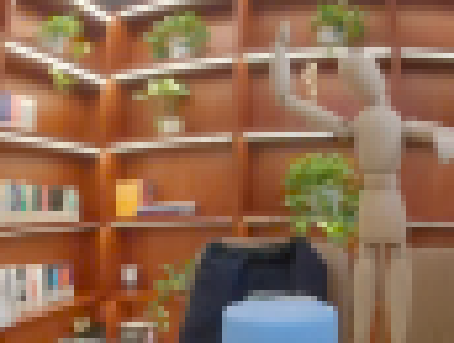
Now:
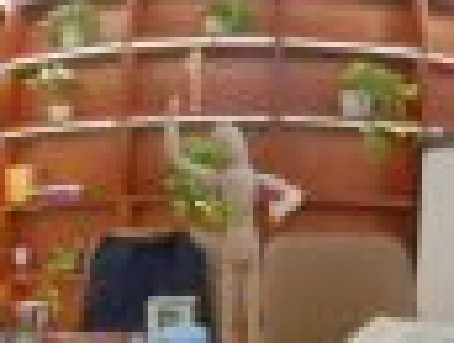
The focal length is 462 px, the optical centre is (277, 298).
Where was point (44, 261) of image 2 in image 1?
[154, 279]
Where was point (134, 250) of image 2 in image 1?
[246, 261]
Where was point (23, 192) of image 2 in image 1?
[133, 208]
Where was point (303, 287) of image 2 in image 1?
[439, 307]
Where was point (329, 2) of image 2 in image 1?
[444, 12]
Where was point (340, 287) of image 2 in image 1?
out of view
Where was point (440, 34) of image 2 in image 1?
out of view
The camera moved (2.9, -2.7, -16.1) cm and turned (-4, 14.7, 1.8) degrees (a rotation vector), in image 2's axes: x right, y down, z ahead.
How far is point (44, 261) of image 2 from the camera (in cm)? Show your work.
Match in image 1: (154, 279)
Lens distortion: too large to triangulate
Estimated depth: about 261.9 cm
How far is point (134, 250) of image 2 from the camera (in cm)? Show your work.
Match in image 1: (246, 261)
Lens distortion: too large to triangulate
Estimated depth: about 113.9 cm
